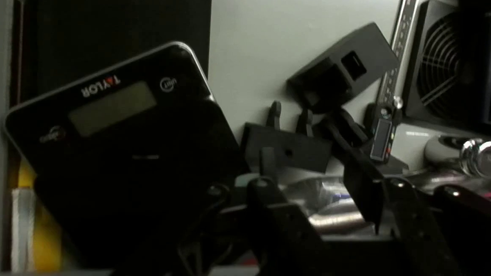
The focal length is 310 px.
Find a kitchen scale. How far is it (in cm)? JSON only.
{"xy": [123, 138], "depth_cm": 23.9}
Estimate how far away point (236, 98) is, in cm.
29.5
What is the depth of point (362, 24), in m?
0.314
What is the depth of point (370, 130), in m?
0.312
